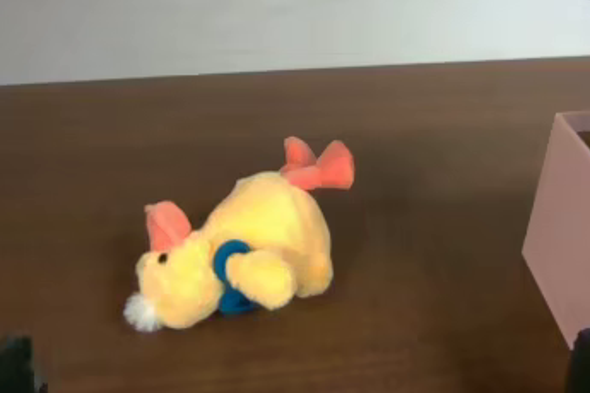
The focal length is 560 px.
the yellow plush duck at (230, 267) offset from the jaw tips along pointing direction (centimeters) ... 17
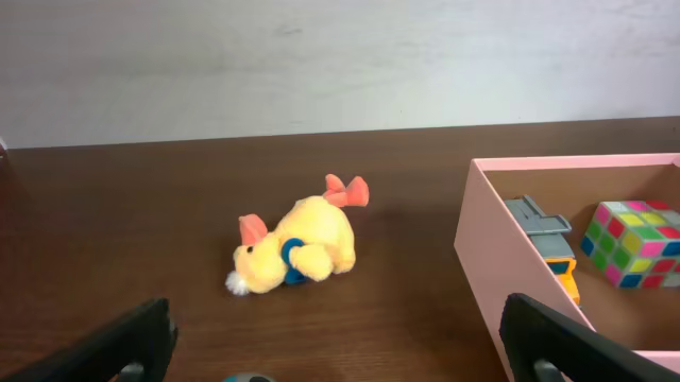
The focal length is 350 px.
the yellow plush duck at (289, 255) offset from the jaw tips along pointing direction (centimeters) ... 17
